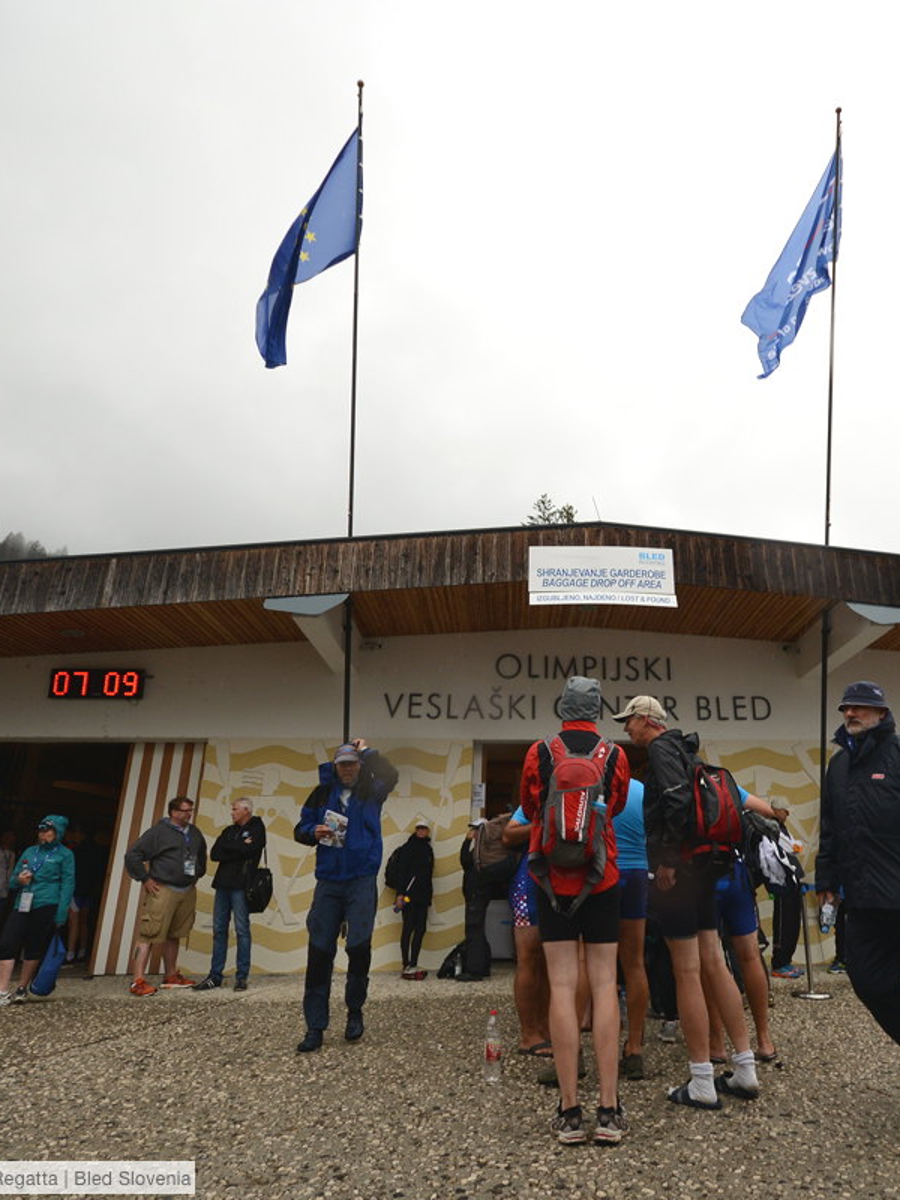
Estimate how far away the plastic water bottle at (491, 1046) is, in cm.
420.7
